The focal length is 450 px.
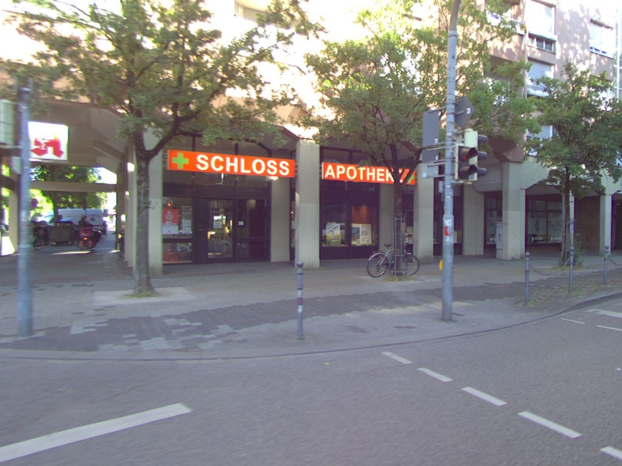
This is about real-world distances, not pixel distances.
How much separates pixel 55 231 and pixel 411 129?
88.0 feet

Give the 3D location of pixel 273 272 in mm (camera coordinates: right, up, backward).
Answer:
(-1084, -1118, -13309)

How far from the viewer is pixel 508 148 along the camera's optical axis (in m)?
18.7

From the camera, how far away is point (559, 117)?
1538 centimetres

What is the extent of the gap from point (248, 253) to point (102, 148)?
28.3 feet

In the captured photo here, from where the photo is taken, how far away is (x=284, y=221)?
1747cm

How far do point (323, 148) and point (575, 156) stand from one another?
940 cm

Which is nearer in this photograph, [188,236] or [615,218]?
[188,236]

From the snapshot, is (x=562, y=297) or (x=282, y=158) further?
(x=282, y=158)

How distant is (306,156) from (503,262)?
8.47m

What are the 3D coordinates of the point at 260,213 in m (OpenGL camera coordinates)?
(-1.90, 0.74, -17.35)

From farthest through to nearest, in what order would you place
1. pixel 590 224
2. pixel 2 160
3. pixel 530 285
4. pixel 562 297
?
1. pixel 590 224
2. pixel 2 160
3. pixel 530 285
4. pixel 562 297

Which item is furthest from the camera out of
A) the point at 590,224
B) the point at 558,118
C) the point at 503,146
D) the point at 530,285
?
the point at 590,224

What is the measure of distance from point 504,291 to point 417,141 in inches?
150

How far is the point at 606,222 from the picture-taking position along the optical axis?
22.3 metres

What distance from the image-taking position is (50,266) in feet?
50.0

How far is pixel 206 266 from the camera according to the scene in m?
14.9

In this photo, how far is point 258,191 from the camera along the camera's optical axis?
1715cm

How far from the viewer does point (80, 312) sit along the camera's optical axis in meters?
7.87

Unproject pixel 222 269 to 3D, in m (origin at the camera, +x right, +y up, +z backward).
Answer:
(-2.69, -1.09, -14.12)

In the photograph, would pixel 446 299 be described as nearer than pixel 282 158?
Yes

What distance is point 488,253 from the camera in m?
21.1

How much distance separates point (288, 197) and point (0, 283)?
30.5ft
